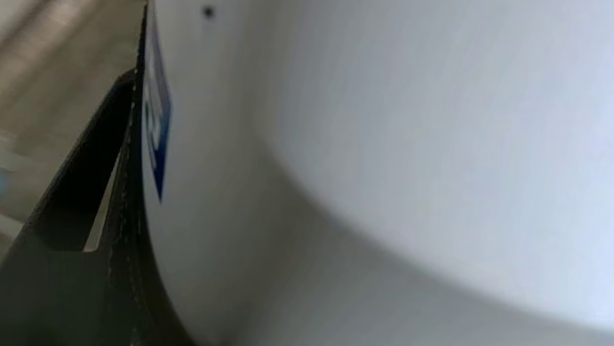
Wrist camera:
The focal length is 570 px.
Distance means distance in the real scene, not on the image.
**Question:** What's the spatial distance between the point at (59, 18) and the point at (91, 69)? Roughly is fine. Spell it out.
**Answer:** Eleven centimetres

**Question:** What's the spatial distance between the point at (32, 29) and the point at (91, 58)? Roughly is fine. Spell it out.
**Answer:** Thirteen centimetres

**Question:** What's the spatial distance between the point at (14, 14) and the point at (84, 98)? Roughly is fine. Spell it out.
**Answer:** Sixteen centimetres

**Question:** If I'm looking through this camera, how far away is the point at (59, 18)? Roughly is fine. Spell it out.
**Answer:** Seventy-six centimetres

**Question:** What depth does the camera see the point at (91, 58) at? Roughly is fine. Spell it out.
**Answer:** Eighty-five centimetres

